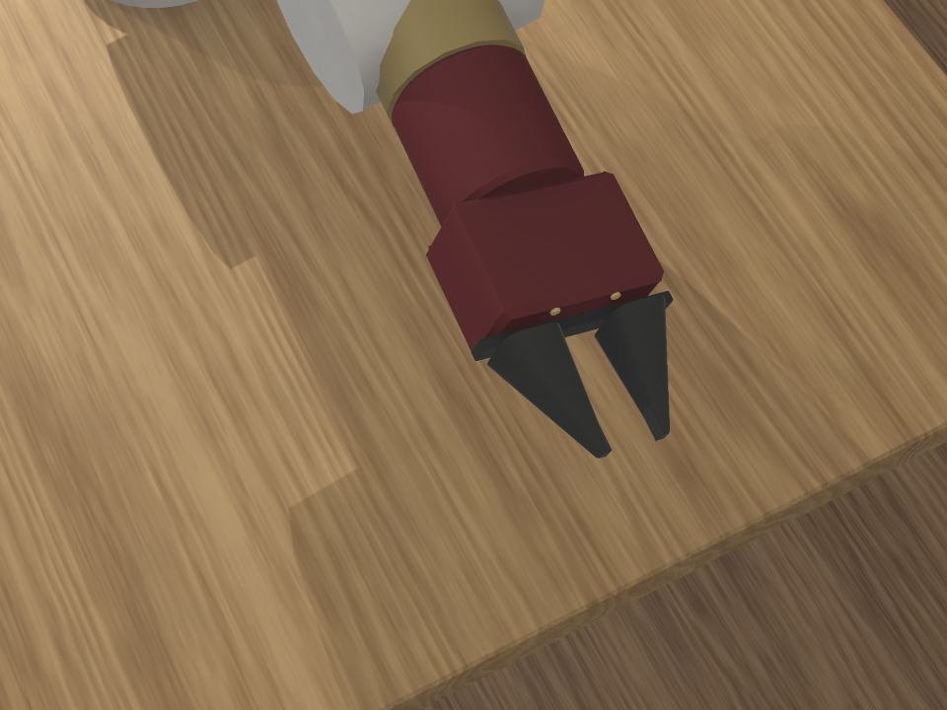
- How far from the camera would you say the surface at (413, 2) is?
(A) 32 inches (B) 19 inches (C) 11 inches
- A
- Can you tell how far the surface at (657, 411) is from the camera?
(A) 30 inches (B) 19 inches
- A
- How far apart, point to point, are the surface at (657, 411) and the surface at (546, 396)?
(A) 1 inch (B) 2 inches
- B
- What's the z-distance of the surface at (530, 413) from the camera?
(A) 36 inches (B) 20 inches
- A
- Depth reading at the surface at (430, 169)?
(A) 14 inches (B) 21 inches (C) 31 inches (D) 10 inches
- C
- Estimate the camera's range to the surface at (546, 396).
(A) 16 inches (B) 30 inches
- B
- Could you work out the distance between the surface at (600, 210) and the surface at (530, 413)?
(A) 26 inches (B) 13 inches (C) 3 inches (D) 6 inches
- D
